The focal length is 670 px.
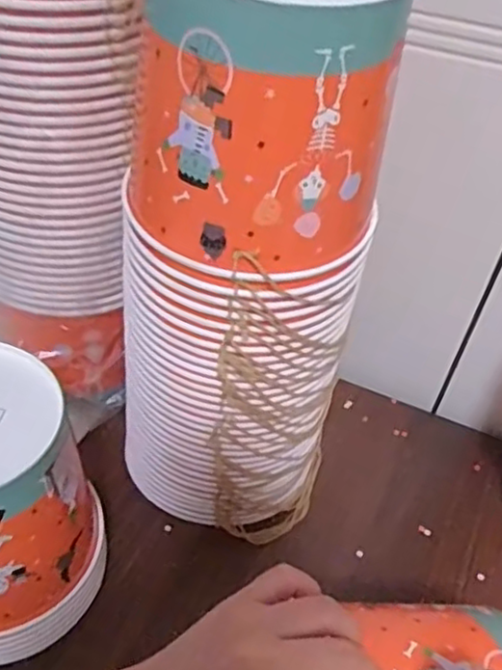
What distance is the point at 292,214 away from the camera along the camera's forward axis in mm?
370

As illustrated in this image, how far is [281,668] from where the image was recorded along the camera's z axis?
0.276 metres

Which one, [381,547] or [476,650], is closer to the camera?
[476,650]

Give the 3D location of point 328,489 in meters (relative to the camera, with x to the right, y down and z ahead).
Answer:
(0.068, 0.137, 0.587)

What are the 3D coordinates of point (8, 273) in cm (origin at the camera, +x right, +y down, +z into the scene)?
(-18.2, -4.5, 50.2)

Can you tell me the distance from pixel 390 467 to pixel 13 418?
1.187 ft

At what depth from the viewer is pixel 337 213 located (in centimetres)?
38.5

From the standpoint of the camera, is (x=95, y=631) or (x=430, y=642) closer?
(x=430, y=642)

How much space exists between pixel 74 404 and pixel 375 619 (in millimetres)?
349

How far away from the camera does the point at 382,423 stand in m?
0.669

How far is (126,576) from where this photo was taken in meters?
0.503

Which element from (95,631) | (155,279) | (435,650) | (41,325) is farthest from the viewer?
(41,325)

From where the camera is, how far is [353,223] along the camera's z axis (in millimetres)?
404

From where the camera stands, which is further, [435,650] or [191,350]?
[191,350]

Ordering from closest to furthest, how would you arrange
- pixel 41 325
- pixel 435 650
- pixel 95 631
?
pixel 435 650
pixel 95 631
pixel 41 325

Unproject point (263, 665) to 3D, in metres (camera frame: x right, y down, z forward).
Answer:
(0.006, 0.141, 0.274)

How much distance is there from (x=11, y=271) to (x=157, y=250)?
0.157 meters

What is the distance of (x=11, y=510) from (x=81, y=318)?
0.198m

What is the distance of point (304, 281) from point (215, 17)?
0.469 feet

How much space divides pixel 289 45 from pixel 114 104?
172 millimetres

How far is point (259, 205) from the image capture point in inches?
14.27

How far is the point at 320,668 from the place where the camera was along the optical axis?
28.3 centimetres

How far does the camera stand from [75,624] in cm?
46.9
